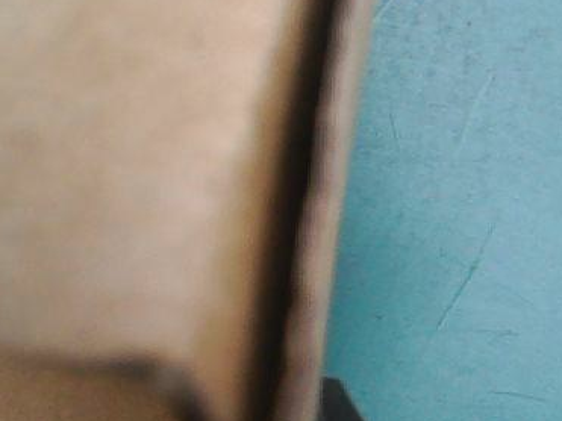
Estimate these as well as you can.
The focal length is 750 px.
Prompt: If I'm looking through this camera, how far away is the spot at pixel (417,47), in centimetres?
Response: 25.5 cm

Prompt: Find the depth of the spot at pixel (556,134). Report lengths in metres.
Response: 0.254 m

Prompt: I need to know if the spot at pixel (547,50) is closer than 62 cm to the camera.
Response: yes

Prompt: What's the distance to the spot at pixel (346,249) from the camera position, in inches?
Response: 10.2 in

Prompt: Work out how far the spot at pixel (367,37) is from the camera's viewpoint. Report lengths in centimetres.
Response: 25.4 cm

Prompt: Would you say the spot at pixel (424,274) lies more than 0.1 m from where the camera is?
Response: yes

